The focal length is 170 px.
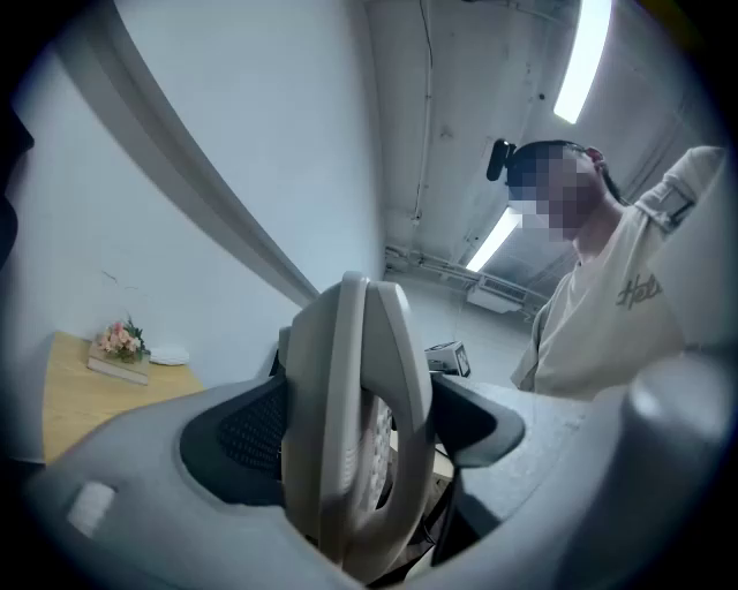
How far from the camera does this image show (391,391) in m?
0.086

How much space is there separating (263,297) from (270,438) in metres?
1.120

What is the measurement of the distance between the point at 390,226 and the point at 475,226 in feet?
3.965

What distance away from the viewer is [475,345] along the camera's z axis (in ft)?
9.416

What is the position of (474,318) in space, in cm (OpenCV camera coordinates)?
(206.2, 49.5, 306.0)

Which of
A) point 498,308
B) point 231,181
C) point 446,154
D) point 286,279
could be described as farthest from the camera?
point 498,308

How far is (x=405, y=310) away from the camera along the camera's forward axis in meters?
0.098

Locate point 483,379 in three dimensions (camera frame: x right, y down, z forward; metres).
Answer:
(2.089, 1.570, 2.626)

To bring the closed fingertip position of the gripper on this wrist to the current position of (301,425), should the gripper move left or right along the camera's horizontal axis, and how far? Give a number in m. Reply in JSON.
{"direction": "left", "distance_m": 0.050}

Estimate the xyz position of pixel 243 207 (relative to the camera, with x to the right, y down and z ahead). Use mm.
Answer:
(-509, -350, 583)

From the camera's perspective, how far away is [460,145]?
4.203ft

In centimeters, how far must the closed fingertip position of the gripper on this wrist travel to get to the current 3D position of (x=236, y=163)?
80.7

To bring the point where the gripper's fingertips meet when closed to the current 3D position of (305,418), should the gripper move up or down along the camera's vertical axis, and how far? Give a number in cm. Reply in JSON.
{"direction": "down", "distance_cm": 2.4}

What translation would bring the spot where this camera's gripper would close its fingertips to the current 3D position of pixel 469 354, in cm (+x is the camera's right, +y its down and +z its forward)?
(184.3, 106.4, 270.8)

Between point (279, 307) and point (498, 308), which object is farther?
point (498, 308)

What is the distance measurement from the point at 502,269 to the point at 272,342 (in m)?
3.374

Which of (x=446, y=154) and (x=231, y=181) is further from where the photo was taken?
(x=446, y=154)

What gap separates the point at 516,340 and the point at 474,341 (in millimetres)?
1002

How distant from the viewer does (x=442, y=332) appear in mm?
3003

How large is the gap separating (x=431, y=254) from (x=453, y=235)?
1.787ft

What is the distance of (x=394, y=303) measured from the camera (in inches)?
3.86

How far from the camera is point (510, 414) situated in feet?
0.162

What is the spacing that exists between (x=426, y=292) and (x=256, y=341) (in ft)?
9.778

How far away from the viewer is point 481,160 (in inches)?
51.86

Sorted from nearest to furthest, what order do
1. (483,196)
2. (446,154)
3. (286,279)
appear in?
(286,279) → (446,154) → (483,196)

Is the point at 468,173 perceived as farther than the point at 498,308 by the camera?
No

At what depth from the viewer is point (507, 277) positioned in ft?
8.605
